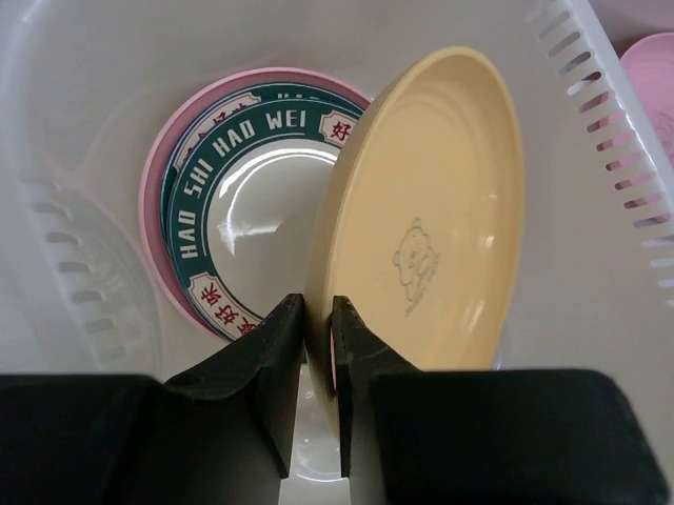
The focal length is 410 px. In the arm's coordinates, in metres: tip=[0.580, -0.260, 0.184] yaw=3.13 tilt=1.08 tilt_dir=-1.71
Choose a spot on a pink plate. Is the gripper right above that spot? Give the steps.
Pink plate: at (230, 84)
Where the gripper would land: (323, 303)
Gap right in the picture ≈ -0.041 m
Gap up in the picture ≈ 0.146 m
Picture right, in the arm's axes = (cos(yaw), sin(yaw)) = (cos(3.13), sin(3.13)) = (-1.000, 0.012)
Picture up, in the arm's axes = (-sin(yaw), cos(yaw)) = (-0.012, -1.000)
Move = gap right · picture right + gap up · picture up = -0.041 · (-1.000, 0.012) + 0.146 · (-0.012, -1.000) = (0.039, -0.146) m
New position = tip + move = (0.580, -0.260) + (0.039, -0.146) = (0.619, -0.406) m
Distance to move = √(0.039² + (-0.146)²) = 0.151 m
Lined up (within 0.02 m)? 0.151 ≥ 0.02, so no
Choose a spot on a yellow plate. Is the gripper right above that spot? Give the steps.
Yellow plate: at (417, 231)
Where the gripper would land: (323, 303)
Gap right in the picture ≈ 0.055 m
Gap up in the picture ≈ 0.039 m
Picture right, in the arm's axes = (cos(yaw), sin(yaw)) = (cos(3.13), sin(3.13)) = (-1.000, 0.012)
Picture up, in the arm's axes = (-sin(yaw), cos(yaw)) = (-0.012, -1.000)
Move = gap right · picture right + gap up · picture up = 0.055 · (-1.000, 0.012) + 0.039 · (-0.012, -1.000) = (-0.055, -0.038) m
New position = tip + move = (0.580, -0.260) + (-0.055, -0.038) = (0.525, -0.298) m
Distance to move = √((-0.055)² + (-0.038)²) = 0.067 m
Lined up (within 0.02 m)? 0.067 ≥ 0.02, so no
